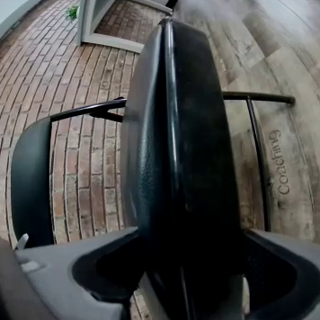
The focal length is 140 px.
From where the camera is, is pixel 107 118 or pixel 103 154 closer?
pixel 107 118

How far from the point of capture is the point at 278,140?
31.3 centimetres

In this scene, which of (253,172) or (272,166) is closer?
(272,166)

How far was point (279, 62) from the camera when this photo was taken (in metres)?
0.283

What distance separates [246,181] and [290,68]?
0.424m

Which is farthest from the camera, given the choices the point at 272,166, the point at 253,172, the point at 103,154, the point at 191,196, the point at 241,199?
the point at 103,154

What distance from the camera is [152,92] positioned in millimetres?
104

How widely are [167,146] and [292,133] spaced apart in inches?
16.44

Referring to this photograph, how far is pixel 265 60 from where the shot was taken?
1.091 feet

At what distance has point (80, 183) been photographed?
23.71 inches

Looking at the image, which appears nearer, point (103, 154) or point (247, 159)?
point (247, 159)

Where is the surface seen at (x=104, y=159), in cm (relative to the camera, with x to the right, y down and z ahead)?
(-26.9, -0.3, 66.8)

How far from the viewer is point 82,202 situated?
58.3cm

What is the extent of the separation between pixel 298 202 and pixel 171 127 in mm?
428

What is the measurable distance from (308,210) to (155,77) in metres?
0.463

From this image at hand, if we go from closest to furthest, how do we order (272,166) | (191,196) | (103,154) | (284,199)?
1. (191,196)
2. (284,199)
3. (272,166)
4. (103,154)

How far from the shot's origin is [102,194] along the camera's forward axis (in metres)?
0.624

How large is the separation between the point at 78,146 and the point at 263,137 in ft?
2.570

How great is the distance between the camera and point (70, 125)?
2.119 feet

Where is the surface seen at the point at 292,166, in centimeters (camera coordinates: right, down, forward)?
(37.4, 1.9, 27.2)

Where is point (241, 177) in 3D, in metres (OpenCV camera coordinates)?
(0.305, 0.068, 0.449)

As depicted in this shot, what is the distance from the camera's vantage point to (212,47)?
0.604 m

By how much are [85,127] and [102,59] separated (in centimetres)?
50.4
